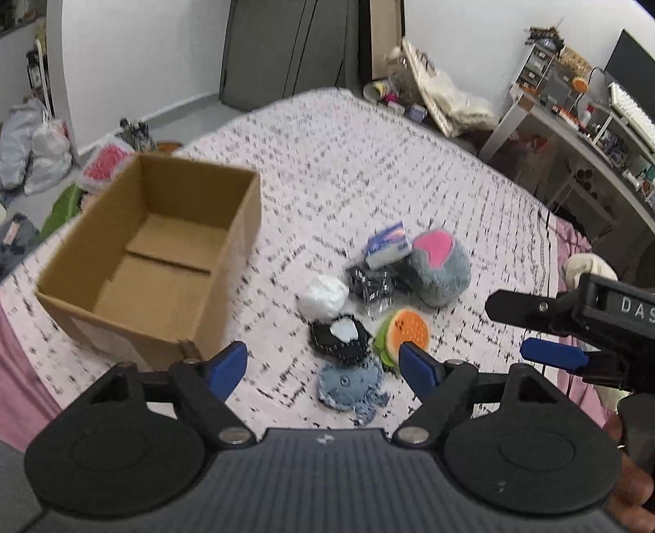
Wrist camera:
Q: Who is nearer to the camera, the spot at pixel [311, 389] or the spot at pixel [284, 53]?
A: spot at pixel [311, 389]
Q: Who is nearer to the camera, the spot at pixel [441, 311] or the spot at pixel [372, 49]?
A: spot at pixel [441, 311]
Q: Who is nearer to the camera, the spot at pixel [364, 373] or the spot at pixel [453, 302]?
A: spot at pixel [364, 373]
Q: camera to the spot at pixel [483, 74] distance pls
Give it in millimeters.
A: 852
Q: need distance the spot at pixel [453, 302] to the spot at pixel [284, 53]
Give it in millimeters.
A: 1425
